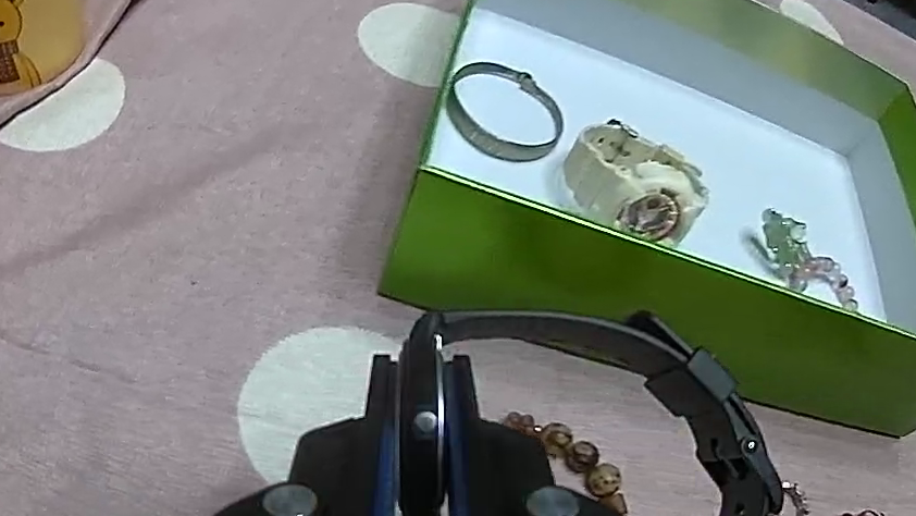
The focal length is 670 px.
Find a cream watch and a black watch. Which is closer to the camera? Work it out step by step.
Cream watch: pixel (635, 179), depth ≈ 26.3 cm
Black watch: pixel (679, 375), depth ≈ 12.2 cm
Compare the depths: 12.2 < 26.3
Answer: black watch
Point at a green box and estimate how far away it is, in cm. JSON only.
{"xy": [635, 277], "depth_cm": 20.7}
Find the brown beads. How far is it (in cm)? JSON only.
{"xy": [581, 456], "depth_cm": 21.9}
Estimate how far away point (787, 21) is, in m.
0.327
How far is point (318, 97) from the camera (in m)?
0.307
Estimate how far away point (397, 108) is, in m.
0.314
